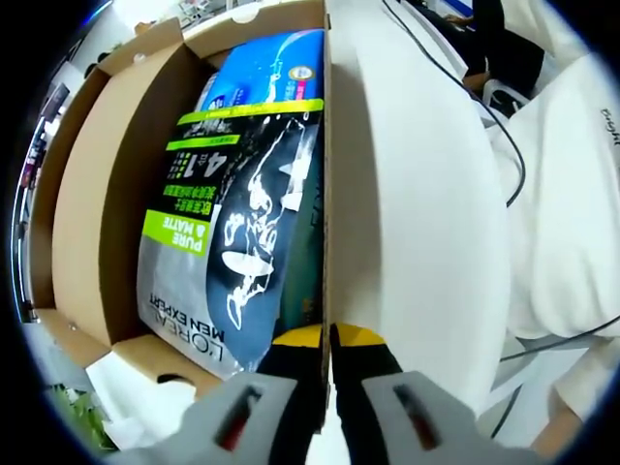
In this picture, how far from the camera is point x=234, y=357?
83 mm.

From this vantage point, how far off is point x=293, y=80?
103 mm.

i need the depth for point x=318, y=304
114 mm.

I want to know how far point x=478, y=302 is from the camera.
137 mm.

